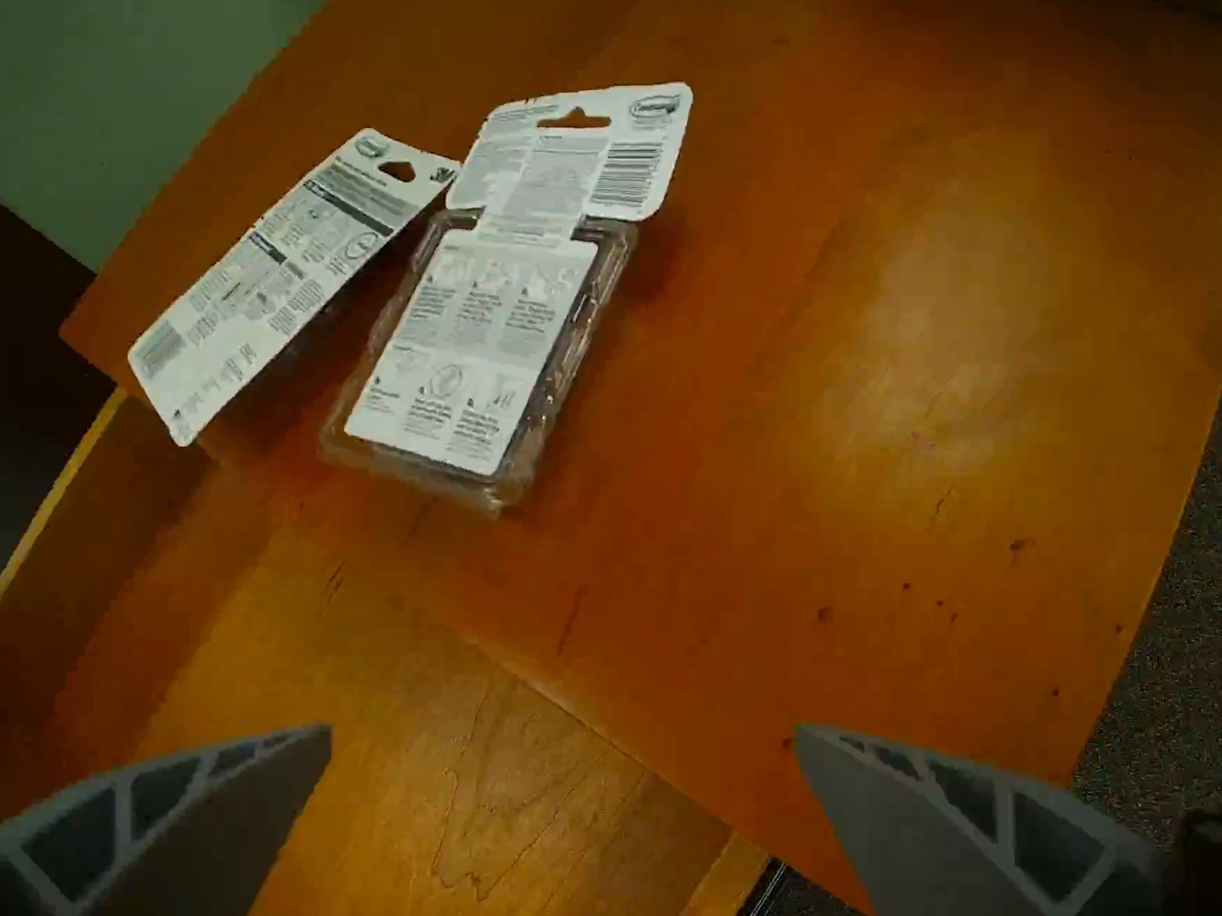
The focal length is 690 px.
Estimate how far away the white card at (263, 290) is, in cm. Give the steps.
Real size: about 17.0 cm
Endpoints: (152, 402), (408, 146)
Apparent size = sqrt((408 - 152)^2 + (402 - 146)^2) = 362 px
Distance from the camera = focal length * real size / apparent size = 690 * 17.0 / 362 = 32.4 cm
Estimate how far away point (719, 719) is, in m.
0.20
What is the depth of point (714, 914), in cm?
20.8
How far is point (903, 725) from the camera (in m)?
0.18
